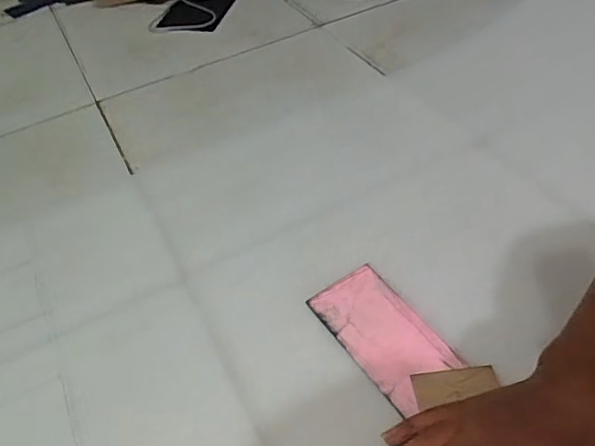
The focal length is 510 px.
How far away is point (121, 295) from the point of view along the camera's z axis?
520 mm

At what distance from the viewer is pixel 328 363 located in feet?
1.486

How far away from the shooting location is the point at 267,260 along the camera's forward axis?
1.758 feet

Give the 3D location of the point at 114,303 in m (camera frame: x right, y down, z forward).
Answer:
(-0.189, 0.083, 0.515)

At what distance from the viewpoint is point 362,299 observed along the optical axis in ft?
1.595

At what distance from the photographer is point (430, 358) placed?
17.34 inches

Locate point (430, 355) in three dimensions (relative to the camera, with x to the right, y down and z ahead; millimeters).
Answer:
(116, 117, 442)

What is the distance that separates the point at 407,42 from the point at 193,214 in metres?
0.482

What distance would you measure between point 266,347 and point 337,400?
3.33 inches

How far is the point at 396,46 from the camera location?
0.820 metres

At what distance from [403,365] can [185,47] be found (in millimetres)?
642

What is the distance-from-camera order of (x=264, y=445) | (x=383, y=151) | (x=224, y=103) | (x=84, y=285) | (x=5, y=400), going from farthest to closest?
(x=224, y=103) → (x=383, y=151) → (x=84, y=285) → (x=5, y=400) → (x=264, y=445)

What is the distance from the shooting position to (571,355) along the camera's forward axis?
1.164 feet

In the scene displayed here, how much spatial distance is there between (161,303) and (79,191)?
0.209 m

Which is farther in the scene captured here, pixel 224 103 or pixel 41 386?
pixel 224 103

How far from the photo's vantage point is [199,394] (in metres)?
0.445

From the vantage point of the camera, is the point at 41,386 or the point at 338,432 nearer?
the point at 338,432

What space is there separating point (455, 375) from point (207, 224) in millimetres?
300

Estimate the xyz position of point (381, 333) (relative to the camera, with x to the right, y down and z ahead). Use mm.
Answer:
(77, 101, 459)

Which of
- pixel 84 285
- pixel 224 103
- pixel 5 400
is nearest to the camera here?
pixel 5 400

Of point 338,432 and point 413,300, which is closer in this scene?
point 338,432

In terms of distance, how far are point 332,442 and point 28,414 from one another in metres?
0.270

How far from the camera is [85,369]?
1.534 ft
